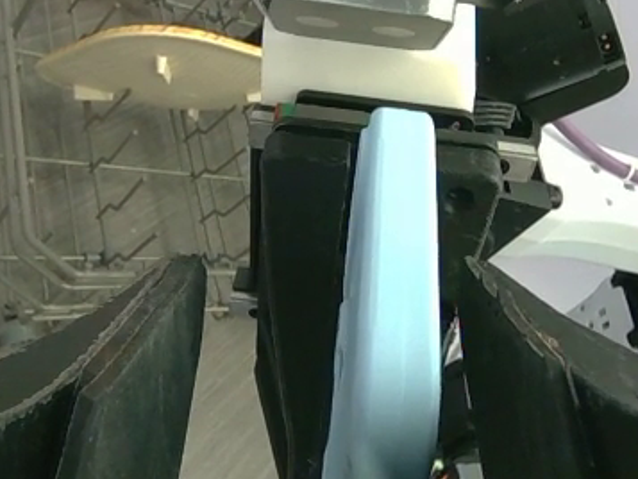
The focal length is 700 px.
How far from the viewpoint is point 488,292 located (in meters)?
0.12

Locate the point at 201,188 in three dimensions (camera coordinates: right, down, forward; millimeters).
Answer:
(-120, -53, 718)

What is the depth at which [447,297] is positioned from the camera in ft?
0.62

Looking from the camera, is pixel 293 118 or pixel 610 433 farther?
pixel 293 118

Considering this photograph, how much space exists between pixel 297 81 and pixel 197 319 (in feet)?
0.25

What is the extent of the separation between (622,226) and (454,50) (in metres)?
0.21

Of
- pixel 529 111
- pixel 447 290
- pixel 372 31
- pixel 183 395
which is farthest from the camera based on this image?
pixel 529 111

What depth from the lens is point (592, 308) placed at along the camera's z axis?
0.52m

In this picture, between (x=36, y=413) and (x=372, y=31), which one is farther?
(x=372, y=31)

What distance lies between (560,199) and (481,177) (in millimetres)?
165

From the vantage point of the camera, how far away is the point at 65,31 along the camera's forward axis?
69.0 cm

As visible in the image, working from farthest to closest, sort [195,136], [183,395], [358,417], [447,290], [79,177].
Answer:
[195,136] > [79,177] > [447,290] > [183,395] > [358,417]

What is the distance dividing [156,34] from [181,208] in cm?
25.0

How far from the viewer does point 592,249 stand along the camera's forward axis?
0.36m

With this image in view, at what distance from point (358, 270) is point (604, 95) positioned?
195 mm

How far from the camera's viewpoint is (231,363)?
0.67 m

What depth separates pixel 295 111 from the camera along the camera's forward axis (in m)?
0.18

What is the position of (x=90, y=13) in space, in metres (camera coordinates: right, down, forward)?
(-0.238, -0.235, 0.718)

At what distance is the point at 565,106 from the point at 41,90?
526 mm

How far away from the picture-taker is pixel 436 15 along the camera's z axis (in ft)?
0.47

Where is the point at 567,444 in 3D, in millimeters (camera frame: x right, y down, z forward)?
(28, 23, 79)

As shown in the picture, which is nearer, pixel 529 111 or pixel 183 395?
pixel 183 395

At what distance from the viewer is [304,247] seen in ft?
0.60
